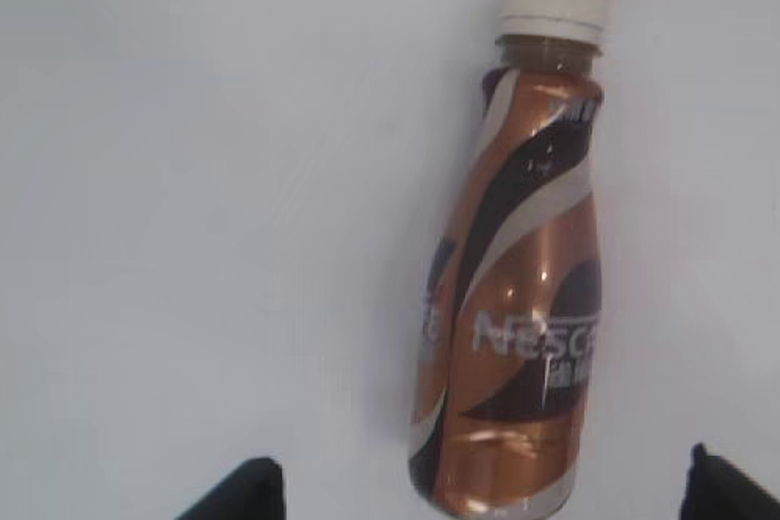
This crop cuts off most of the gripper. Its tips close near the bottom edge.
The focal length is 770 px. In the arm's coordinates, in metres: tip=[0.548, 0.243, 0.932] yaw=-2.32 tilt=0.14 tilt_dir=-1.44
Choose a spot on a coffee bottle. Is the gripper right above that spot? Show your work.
Coffee bottle: at (516, 298)
Where the gripper would land: (445, 317)
Gap right in the picture ≈ 0.021 m
Gap up in the picture ≈ 0.007 m
Picture right, in the arm's axes = (cos(yaw), sin(yaw)) = (cos(-2.32), sin(-2.32)) = (-0.681, -0.732)
Picture up, in the arm's axes = (-sin(yaw), cos(yaw)) = (0.732, -0.681)
Move = gap right × picture right + gap up × picture up = 0.021 × (-0.681, -0.732) + 0.007 × (0.732, -0.681) = (-0.009, -0.020) m
Goal = tip + move = (0.548, 0.243) + (-0.009, -0.020) = (0.539, 0.223) m
Distance to move = √((-0.009)² + (-0.020)²) = 0.022 m
Lined up (within 0.02 m)? 0.022 ≥ 0.02, so no
